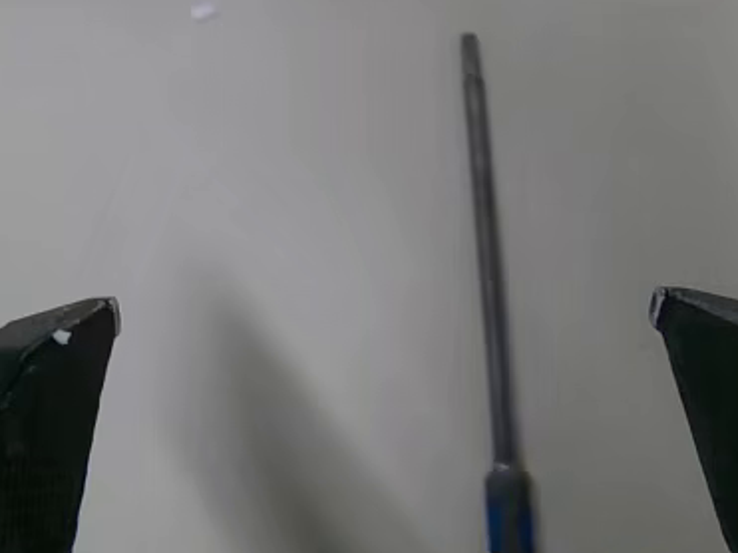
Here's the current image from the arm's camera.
Depth to the point at x=40, y=400, please. [millimeters] -> 73 mm
depth of the point at x=307, y=428
[millimeters] -> 134 mm
Between the point at x=359, y=534 and the point at x=72, y=315, which is further from where the shot was taken? -> The point at x=359, y=534
